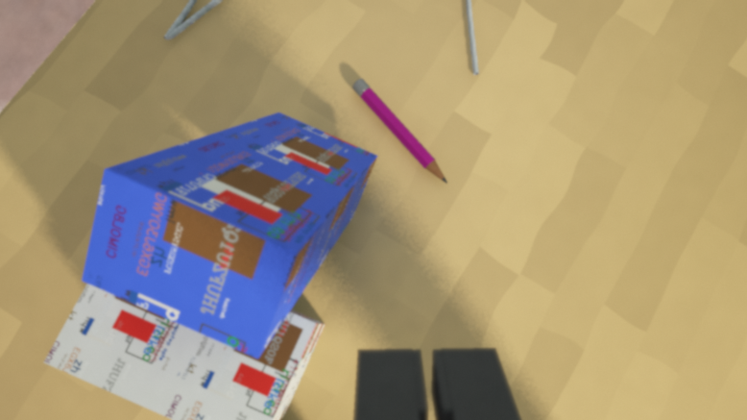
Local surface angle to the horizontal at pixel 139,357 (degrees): 0
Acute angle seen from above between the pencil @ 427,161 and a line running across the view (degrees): 49
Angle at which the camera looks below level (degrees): 77
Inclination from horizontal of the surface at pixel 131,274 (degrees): 32
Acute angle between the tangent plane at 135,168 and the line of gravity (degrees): 32
